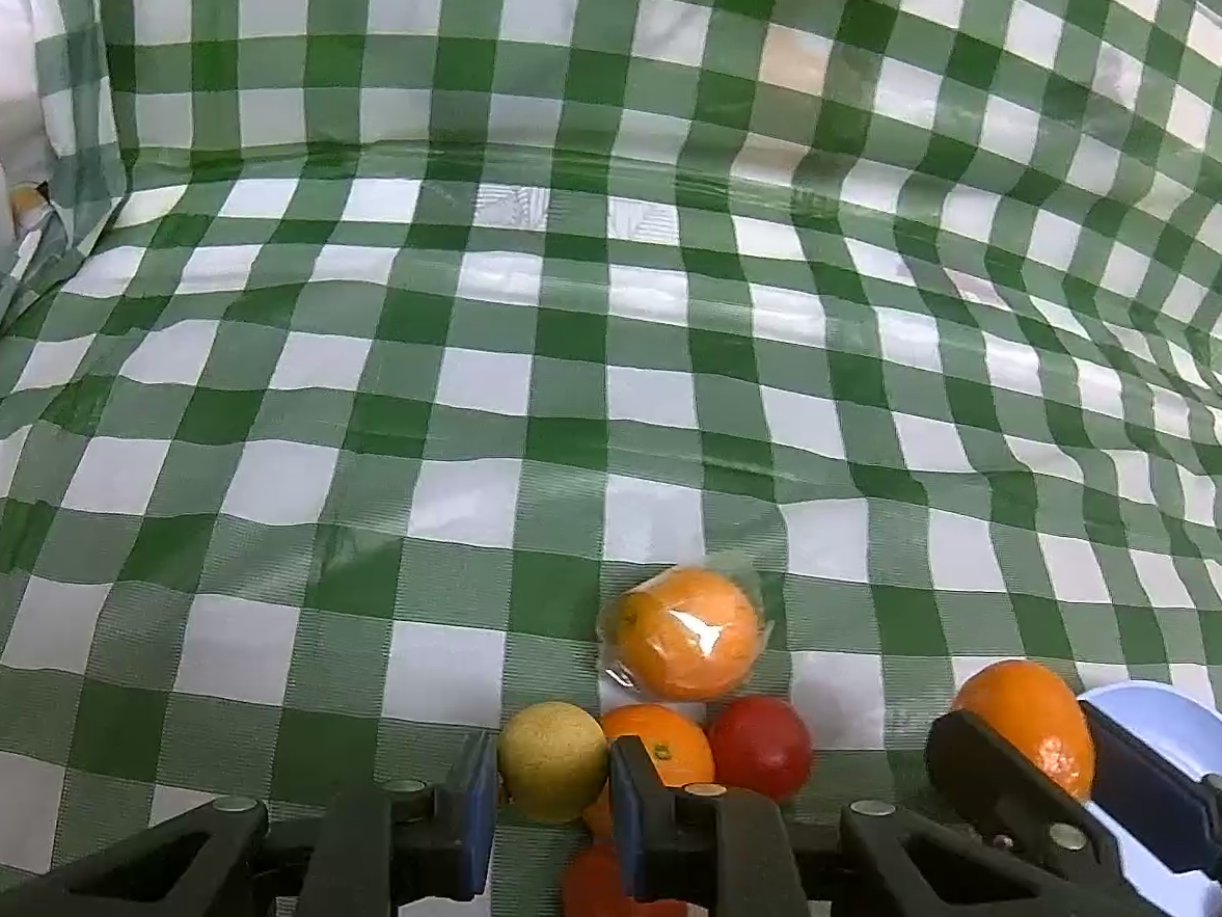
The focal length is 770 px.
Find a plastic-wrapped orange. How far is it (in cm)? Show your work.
Position in the image: (684, 635)
Endpoints: (627, 669), (751, 603)
Size in the image = sqrt((751 - 627)**2 + (669 - 603)**2) = 140 px
True size ~ 3.9 cm
Depth = focal length * true size / size in the image = 770 * 3.9 / 140 = 21.4 cm
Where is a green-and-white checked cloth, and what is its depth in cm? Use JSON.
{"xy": [506, 245], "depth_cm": 31.6}
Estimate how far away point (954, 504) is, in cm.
27.1
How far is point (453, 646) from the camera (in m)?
0.221
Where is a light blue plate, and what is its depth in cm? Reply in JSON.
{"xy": [1158, 715], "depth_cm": 21.5}
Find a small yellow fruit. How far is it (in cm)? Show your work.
Position in the image: (552, 747)
Endpoints: (552, 702), (552, 823)
Size in the image = 823 - 702 = 121 px
True size ~ 2.3 cm
Depth = focal length * true size / size in the image = 770 * 2.3 / 121 = 14.6 cm
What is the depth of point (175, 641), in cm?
20.3
